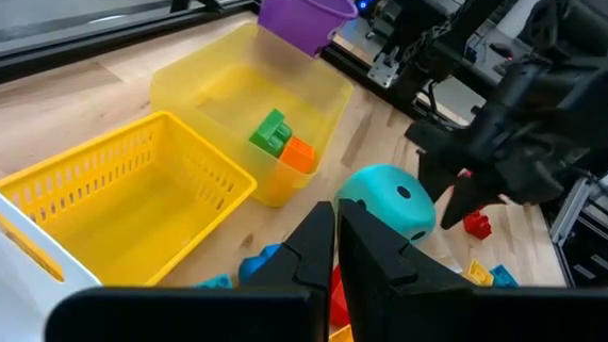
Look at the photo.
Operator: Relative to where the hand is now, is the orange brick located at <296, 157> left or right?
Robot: Left
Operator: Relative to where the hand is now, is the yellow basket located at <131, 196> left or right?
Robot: Left
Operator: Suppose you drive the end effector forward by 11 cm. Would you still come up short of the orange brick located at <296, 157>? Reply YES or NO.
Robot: YES
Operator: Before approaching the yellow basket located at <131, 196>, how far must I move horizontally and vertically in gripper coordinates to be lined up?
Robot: 0.164 m to the left; 0.085 m down
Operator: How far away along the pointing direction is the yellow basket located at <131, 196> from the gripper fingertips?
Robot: 0.179 m
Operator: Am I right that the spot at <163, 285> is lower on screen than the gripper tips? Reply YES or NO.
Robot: YES
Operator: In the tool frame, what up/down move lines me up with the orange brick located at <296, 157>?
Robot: 0.069 m down
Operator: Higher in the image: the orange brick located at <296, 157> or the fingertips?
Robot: The orange brick located at <296, 157>
